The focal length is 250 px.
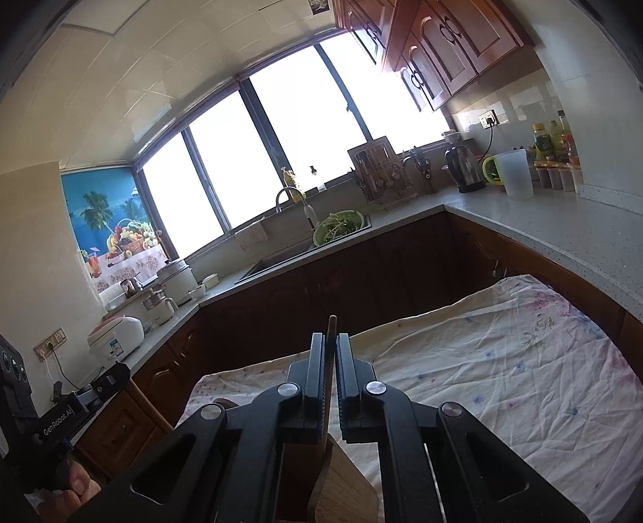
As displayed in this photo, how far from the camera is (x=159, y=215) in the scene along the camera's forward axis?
6.590 ft

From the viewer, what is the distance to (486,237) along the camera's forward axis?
653 millimetres

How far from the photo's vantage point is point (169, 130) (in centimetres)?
171.6

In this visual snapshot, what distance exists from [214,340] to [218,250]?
0.759 m

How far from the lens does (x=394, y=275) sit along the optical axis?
3.684ft

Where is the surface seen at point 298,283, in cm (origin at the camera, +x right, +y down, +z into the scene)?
(-11.2, 10.6, 120.5)

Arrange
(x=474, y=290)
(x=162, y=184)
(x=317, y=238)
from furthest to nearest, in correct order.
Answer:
(x=162, y=184)
(x=317, y=238)
(x=474, y=290)

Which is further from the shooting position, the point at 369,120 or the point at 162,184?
the point at 162,184

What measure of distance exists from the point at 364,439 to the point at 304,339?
4.247 ft

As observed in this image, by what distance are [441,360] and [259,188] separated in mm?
1814

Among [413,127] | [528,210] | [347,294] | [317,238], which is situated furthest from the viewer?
[413,127]

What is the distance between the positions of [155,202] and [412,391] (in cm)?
255.2

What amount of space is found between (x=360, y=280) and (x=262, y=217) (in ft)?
3.348

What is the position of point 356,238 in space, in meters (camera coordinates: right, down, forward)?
(0.156, -0.105, 1.097)

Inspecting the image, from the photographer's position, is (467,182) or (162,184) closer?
(467,182)

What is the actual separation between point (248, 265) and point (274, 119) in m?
1.132

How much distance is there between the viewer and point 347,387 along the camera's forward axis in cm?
7.9

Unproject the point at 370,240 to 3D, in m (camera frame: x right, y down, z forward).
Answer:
(0.218, -0.094, 1.091)

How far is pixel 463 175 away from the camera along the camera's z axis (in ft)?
3.192

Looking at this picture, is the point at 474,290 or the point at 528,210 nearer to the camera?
the point at 528,210

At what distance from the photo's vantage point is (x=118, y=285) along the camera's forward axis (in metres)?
1.332

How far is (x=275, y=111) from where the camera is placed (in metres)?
1.641

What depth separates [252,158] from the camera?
178.1cm
